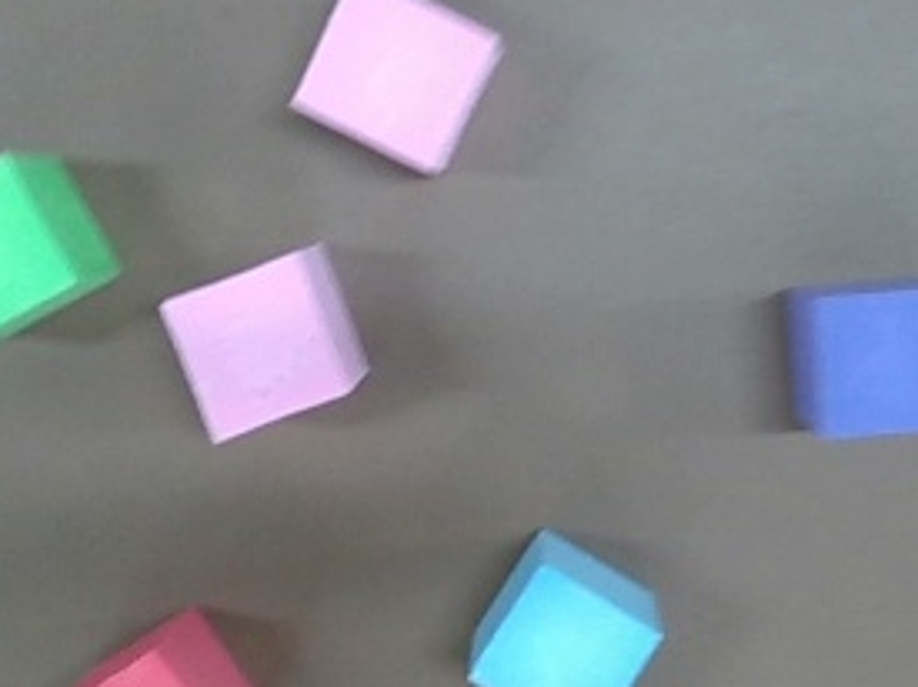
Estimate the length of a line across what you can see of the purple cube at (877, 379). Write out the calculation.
Actual span ≈ 6.0 cm
Endpoints: (872, 289), (881, 436)
Span in pixels = √((881 - 872)² + (436 - 289)²) = 147 px
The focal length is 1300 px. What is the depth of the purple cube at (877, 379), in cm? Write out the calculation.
Depth = focal length × actual span / span in pixels = 1300 × 6.0 / 147 = 53.1 cm
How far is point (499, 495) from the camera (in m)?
0.596
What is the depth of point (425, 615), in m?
0.601
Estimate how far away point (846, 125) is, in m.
0.580
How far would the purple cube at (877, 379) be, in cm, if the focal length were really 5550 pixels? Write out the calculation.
Depth = focal length × actual span / span in pixels = 5550 × 6.0 / 147 = 226.5 cm
